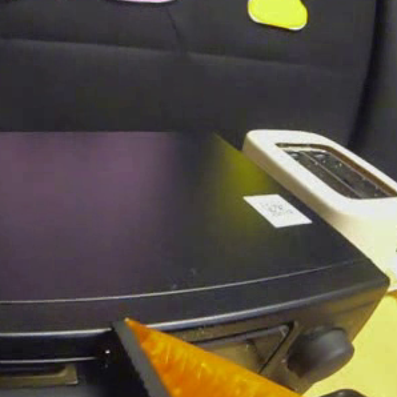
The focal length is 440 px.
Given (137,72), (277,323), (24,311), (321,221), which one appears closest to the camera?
(24,311)

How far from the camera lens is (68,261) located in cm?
18.0

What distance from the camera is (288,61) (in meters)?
0.825

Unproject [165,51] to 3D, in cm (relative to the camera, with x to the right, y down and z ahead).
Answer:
(-4.1, -27.3, 68.7)

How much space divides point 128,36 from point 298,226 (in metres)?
0.527

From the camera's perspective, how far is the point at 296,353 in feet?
0.697

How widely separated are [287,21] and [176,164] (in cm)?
63.3

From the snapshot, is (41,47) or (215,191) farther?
(41,47)

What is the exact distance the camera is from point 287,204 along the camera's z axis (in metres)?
0.271

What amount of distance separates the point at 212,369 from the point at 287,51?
0.806 metres

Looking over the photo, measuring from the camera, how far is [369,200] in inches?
15.16

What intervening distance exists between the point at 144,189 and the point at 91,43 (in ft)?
1.538

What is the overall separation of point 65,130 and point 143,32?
0.222 m

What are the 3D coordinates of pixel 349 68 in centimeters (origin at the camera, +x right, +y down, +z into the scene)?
(37.5, -30.8, 92.6)

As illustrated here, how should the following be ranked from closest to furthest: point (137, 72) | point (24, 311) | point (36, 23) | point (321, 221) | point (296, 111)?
point (24, 311) → point (321, 221) → point (36, 23) → point (137, 72) → point (296, 111)

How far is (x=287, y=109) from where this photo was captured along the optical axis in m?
0.874

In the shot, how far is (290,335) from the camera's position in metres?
0.199

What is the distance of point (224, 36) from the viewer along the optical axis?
728 mm

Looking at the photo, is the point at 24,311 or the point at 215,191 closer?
the point at 24,311

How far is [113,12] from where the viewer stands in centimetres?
61.5

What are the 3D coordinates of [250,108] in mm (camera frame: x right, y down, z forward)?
(106, -187, 822)
